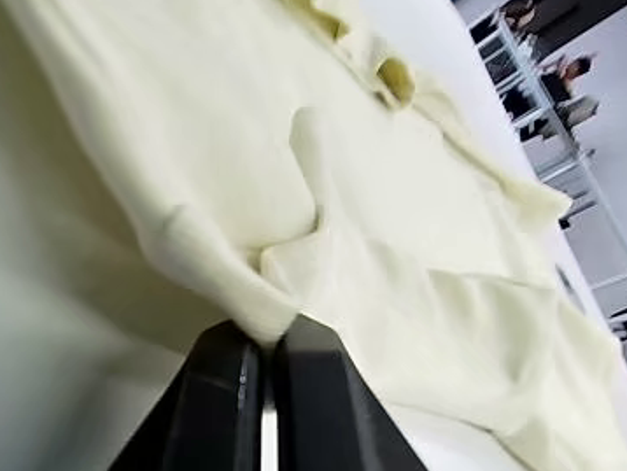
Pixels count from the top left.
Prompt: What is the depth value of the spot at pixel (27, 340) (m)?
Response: Somewhere near 0.080 m.

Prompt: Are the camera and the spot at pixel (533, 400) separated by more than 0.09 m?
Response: Yes

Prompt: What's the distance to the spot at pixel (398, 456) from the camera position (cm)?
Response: The camera is 6.5 cm from the spot at pixel (398, 456).

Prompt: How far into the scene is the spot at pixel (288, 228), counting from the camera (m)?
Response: About 0.128 m.

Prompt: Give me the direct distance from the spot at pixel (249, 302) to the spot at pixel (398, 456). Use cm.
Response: I get 3.3 cm.

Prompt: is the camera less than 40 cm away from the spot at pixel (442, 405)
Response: Yes

